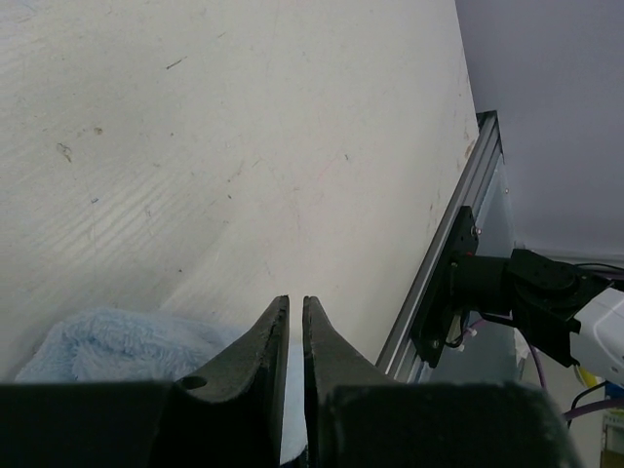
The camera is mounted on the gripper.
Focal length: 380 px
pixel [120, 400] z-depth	3.2 cm
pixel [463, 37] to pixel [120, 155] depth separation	37.3 cm
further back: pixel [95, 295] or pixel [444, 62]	Pixel [444, 62]
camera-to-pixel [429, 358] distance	39.7 cm
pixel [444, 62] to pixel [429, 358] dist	32.4 cm
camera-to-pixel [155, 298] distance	16.8 cm
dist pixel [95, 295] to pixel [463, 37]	56.5 cm
